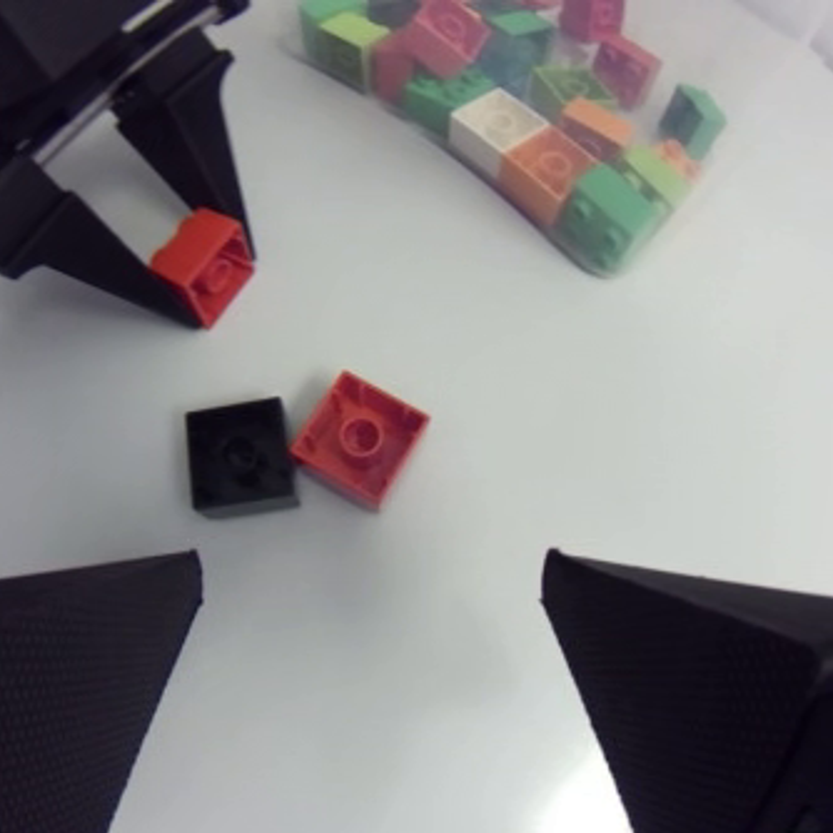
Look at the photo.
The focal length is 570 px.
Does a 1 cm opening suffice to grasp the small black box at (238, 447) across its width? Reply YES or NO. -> NO.
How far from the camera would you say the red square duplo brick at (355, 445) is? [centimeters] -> 17.8 cm.
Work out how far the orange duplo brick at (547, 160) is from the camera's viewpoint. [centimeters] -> 19.3 cm.
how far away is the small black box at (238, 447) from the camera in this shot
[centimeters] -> 17.3 cm.
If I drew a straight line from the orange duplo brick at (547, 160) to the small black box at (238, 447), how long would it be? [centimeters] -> 15.3 cm.
